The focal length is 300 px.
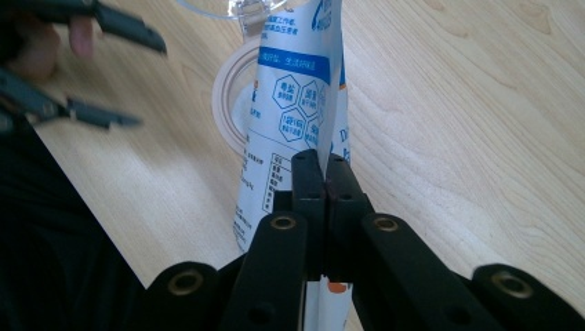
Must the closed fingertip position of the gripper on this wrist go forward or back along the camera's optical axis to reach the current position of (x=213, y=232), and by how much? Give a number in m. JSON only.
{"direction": "forward", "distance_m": 0.142}

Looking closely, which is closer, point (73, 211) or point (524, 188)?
point (524, 188)

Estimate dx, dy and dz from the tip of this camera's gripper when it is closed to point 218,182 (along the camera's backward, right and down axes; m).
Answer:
(-0.146, -0.072, 0.008)

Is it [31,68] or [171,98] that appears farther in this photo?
[171,98]

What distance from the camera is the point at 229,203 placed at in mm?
257

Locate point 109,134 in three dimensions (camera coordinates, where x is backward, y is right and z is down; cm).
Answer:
(-26.4, -16.1, -2.7)

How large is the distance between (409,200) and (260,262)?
0.225m

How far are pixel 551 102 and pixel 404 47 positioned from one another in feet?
0.457

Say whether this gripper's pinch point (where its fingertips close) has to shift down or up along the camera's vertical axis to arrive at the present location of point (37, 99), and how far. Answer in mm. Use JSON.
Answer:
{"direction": "up", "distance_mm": 42}

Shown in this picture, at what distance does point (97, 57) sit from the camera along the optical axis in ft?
0.891

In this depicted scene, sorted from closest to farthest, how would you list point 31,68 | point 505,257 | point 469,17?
point 31,68
point 505,257
point 469,17

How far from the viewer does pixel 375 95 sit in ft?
0.877

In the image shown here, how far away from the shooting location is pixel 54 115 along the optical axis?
166mm

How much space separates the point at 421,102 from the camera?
0.267 meters

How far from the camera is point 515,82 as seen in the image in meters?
0.269

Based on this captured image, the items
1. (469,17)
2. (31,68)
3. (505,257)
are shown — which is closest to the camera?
(31,68)

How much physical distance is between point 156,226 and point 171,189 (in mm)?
34

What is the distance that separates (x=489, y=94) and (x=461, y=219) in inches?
4.56

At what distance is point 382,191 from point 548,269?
15.3cm

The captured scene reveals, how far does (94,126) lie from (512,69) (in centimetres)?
33.6

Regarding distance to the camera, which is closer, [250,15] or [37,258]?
[250,15]

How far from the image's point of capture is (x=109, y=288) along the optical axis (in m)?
0.299

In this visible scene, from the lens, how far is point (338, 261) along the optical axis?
0.269 feet

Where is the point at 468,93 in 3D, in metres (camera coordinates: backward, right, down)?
(-0.268, 0.158, -0.065)

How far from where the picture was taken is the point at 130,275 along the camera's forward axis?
308 mm

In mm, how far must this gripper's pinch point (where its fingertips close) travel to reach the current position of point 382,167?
164

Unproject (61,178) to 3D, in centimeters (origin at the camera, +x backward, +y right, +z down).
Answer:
(-29.2, -22.6, 1.3)
